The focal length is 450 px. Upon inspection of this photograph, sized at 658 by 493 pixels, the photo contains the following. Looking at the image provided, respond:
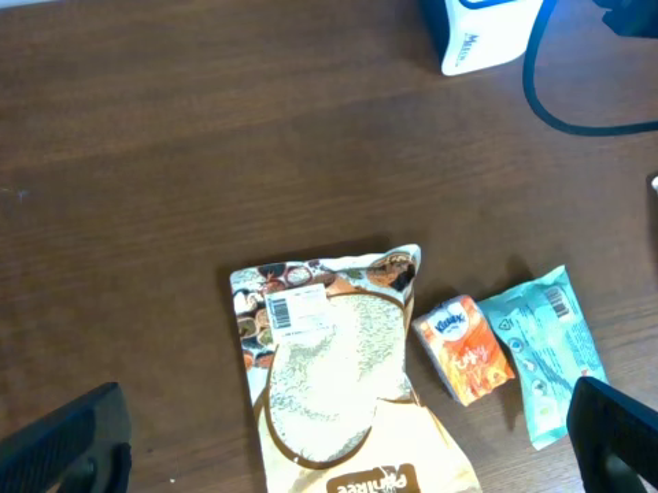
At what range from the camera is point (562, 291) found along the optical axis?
353mm

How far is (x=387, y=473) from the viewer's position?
33.4cm

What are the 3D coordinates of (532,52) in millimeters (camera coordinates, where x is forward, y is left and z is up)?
(417, -196, 187)

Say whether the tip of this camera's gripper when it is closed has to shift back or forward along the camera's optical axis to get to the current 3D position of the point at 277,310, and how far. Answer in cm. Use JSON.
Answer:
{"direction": "forward", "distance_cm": 26.5}

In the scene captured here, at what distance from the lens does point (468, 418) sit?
36.2 cm

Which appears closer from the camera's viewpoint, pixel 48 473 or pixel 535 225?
pixel 48 473

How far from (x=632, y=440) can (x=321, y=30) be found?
0.421 meters

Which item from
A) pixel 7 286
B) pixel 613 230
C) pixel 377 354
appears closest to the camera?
pixel 377 354

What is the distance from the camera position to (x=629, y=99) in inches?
16.58

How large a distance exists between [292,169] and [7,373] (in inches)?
10.81

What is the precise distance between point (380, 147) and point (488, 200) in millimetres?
109

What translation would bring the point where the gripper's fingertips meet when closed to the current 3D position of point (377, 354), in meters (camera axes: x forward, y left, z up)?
(0.246, -0.034, -0.049)

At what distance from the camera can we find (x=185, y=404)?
354mm

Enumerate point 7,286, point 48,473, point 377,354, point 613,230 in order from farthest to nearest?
point 613,230 > point 7,286 > point 377,354 > point 48,473

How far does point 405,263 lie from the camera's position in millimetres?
356

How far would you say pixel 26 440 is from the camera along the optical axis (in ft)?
0.232

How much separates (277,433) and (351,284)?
129 millimetres

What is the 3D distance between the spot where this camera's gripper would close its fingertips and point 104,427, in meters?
0.048

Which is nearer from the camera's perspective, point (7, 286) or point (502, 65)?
point (7, 286)

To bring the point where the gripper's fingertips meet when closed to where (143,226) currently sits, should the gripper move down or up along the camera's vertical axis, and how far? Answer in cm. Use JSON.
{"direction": "up", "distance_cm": 5.0}

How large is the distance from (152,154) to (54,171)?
8.1 cm

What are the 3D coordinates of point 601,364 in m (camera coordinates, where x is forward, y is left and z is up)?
(0.349, -0.222, -0.097)

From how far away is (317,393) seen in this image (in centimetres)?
34.7

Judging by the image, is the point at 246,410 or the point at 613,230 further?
the point at 613,230

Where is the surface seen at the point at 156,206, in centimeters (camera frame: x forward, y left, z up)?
(38.0, 14.4, 3.4)

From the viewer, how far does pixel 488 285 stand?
0.382 m

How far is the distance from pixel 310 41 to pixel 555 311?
0.321 m
